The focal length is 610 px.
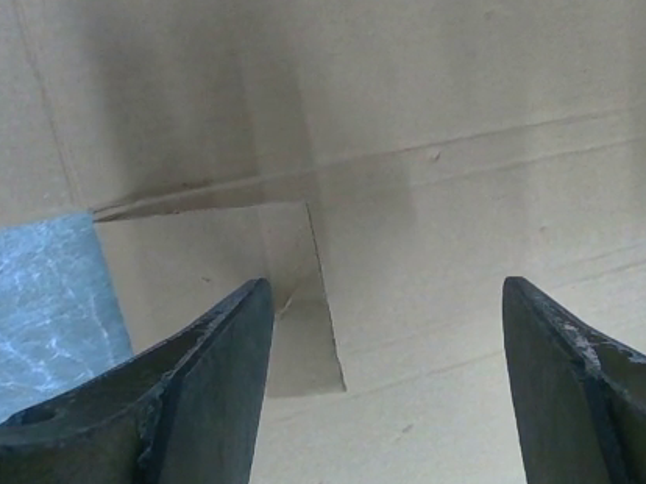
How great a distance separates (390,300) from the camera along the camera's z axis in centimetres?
18.7

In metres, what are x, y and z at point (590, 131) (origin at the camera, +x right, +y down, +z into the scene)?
(0.084, -0.035, 0.183)

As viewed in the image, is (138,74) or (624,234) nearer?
(138,74)

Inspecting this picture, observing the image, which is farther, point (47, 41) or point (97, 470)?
point (47, 41)

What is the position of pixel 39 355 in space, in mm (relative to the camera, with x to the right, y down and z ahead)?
(-74, 30, 170)

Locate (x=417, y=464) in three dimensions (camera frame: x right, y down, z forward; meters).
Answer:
(0.033, 0.077, 0.213)

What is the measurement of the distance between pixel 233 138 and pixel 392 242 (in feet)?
0.18

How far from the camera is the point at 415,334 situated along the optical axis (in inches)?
7.63

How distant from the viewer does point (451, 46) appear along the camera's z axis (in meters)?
0.16

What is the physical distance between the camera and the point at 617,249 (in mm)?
201

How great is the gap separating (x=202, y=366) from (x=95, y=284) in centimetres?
8.0

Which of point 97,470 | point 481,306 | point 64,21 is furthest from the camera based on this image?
point 481,306

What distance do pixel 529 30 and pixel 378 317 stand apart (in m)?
0.10

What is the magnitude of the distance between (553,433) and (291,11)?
0.11 metres

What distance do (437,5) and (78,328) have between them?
0.13 m

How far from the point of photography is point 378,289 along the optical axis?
18.5 centimetres

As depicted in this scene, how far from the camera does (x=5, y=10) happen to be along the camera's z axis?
14.0cm

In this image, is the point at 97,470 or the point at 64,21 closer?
the point at 97,470

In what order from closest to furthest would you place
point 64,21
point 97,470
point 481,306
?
point 97,470, point 64,21, point 481,306

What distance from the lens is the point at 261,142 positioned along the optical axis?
6.38 inches

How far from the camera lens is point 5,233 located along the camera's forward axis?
15.7 centimetres

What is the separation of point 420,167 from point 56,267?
0.329 feet

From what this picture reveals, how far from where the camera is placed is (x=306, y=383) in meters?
0.19
